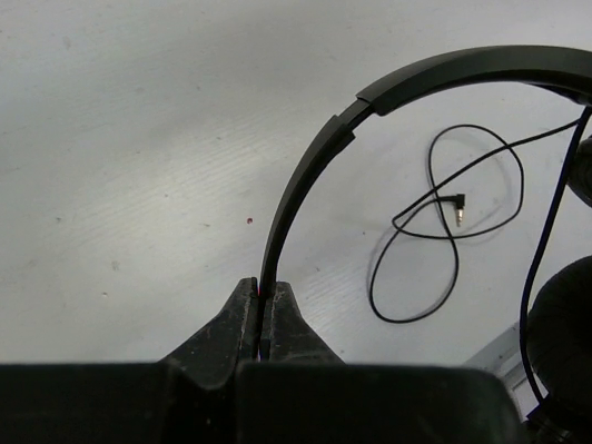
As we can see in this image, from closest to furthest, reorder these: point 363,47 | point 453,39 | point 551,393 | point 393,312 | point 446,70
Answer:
1. point 446,70
2. point 551,393
3. point 393,312
4. point 363,47
5. point 453,39

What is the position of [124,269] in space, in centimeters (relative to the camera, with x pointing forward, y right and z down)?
(28.3, -11.3, 3.2)

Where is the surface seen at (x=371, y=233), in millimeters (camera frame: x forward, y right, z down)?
(354, 60, 9)

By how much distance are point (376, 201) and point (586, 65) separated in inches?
10.01

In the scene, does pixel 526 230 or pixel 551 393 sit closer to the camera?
pixel 551 393

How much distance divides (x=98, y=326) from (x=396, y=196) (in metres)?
0.247

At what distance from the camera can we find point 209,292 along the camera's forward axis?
0.989 ft

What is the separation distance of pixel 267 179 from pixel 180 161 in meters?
0.064

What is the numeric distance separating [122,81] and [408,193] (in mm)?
237

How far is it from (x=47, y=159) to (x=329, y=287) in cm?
21.5

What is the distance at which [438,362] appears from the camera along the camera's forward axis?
1.186 feet

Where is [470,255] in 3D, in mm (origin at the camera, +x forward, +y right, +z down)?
(387, 153, 30)

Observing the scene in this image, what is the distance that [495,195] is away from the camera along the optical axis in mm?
407

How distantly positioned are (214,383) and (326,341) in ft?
0.902

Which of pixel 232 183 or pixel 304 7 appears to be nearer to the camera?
pixel 232 183

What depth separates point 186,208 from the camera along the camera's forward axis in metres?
0.303

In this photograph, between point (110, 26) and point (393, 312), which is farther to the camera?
point (393, 312)

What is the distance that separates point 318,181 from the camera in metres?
0.343

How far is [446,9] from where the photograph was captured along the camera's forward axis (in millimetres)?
415

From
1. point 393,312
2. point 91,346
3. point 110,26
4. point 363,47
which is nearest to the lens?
point 91,346

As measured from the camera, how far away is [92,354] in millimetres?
269

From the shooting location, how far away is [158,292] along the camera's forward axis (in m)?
0.289

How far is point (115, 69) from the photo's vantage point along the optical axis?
0.299 meters
